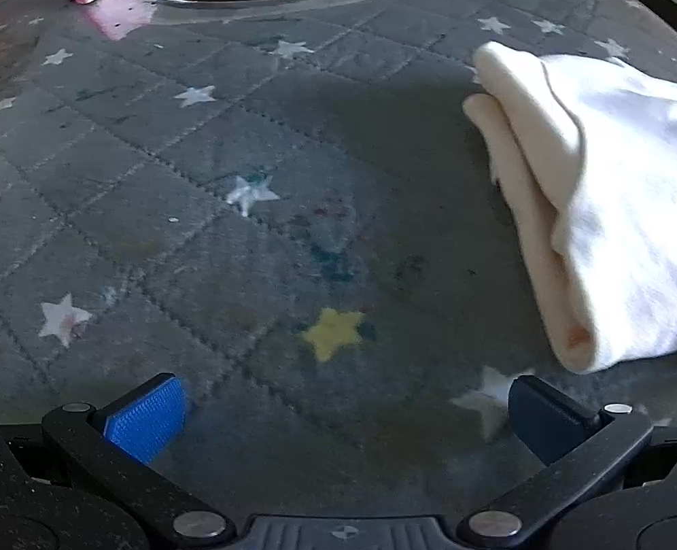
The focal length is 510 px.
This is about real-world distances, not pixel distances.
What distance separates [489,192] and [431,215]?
31mm

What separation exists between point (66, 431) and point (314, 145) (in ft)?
0.58

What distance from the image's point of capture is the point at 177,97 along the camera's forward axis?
0.858ft

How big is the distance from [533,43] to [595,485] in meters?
0.31

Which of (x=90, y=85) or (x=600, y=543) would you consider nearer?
(x=600, y=543)

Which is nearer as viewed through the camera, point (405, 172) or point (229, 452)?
point (229, 452)

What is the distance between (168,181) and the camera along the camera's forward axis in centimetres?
22.0

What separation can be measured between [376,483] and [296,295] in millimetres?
72

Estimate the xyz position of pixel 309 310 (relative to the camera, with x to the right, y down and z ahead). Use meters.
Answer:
(-0.010, 0.012, 0.177)

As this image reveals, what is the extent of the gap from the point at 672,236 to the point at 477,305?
0.251 feet

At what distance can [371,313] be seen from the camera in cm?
17.6

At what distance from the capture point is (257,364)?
6.49 inches

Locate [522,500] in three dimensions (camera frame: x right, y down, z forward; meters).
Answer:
(0.027, 0.034, 0.067)

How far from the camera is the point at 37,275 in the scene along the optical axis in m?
0.19

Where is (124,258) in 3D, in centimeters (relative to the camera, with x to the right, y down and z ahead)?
(-8.7, -0.6, 19.3)

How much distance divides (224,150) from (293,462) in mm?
149

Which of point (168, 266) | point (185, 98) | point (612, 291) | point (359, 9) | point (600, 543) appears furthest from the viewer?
point (359, 9)

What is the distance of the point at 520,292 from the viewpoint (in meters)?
0.18

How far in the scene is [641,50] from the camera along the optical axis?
30.3 centimetres

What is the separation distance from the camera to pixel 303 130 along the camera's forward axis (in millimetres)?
238

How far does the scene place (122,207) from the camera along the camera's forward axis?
0.692 feet

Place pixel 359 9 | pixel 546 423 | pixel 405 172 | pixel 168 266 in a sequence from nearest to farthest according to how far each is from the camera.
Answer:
pixel 546 423 → pixel 168 266 → pixel 405 172 → pixel 359 9
